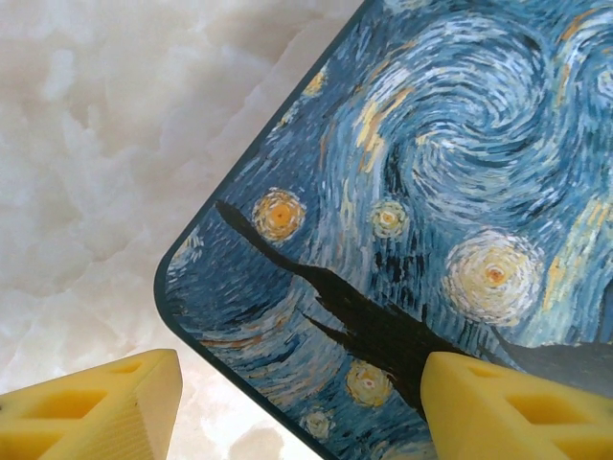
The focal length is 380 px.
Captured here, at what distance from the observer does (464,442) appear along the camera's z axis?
7.4 cm

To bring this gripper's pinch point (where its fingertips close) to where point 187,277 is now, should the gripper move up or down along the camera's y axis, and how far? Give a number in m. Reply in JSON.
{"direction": "up", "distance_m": 0.023}

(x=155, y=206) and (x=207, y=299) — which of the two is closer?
(x=207, y=299)

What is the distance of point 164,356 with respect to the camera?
8.5 cm

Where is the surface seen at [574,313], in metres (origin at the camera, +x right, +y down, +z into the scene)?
(0.064, 0.019, 0.088)

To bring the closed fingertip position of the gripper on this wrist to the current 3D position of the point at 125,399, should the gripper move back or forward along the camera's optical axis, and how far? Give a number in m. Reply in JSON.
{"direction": "back", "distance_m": 0.026}

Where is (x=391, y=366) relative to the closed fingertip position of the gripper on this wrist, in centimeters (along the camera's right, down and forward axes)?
(2.1, -0.2, -0.3)

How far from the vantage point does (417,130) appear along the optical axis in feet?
0.295

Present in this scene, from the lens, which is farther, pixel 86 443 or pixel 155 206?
pixel 155 206

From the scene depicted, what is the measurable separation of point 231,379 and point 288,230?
1.56 inches

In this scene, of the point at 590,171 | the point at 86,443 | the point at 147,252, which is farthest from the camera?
the point at 147,252

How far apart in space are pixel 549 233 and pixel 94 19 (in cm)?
20.8

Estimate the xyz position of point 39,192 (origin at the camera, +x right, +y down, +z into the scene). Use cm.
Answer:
(-12.4, -2.0, 17.8)

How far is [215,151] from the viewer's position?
0.172 m

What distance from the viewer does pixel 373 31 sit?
3.59 inches

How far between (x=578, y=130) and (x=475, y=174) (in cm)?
2.6

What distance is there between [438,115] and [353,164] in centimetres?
2.3

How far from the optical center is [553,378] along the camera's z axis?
0.289 feet

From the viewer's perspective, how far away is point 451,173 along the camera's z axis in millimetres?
89

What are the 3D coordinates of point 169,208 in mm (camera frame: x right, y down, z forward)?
(-60, -11, 173)

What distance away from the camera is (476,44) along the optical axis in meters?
0.089

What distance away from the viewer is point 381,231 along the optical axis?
0.090 m

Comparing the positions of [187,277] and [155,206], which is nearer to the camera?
[187,277]

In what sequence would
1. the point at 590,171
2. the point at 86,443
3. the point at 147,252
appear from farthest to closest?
the point at 147,252
the point at 590,171
the point at 86,443

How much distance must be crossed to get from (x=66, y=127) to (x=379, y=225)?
0.164 metres

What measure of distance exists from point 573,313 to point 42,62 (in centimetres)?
23.3

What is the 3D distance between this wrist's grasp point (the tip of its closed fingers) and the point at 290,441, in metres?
0.092
